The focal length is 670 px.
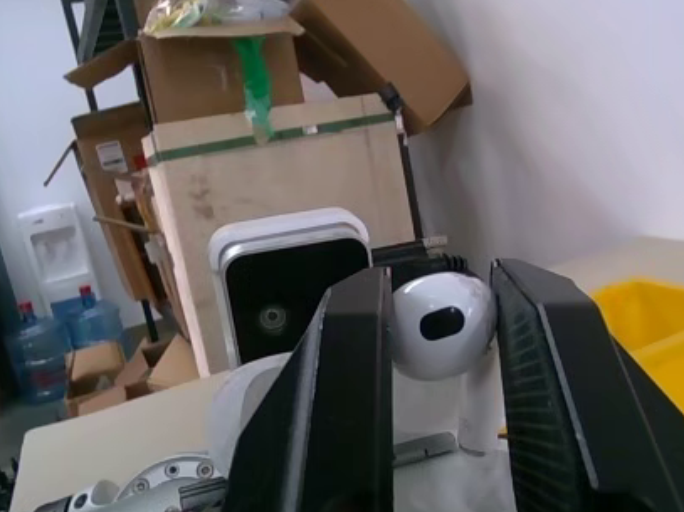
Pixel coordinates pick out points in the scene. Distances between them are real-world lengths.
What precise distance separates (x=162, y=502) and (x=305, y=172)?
0.866 meters

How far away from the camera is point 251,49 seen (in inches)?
40.40

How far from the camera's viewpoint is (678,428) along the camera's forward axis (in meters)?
0.062

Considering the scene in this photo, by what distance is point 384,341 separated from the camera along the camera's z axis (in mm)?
73

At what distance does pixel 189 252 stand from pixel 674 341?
2.587 ft

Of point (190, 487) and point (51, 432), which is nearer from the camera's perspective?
point (190, 487)

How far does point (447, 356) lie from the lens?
0.093 metres

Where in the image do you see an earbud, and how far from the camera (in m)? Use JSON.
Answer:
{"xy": [439, 328], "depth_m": 0.093}

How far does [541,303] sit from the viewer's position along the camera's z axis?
0.076 meters

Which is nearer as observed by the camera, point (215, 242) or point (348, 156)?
point (215, 242)

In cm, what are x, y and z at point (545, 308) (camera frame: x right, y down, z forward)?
(2.3, 0.6, 7.4)

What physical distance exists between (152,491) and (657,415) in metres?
0.223

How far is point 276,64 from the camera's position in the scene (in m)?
1.056

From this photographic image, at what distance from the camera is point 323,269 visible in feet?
0.677

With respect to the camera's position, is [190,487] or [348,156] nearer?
[190,487]

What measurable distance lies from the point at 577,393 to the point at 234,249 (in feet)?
0.489

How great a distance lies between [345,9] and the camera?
3.452 feet

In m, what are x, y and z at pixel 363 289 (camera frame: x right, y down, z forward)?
(0.003, 0.004, 0.088)
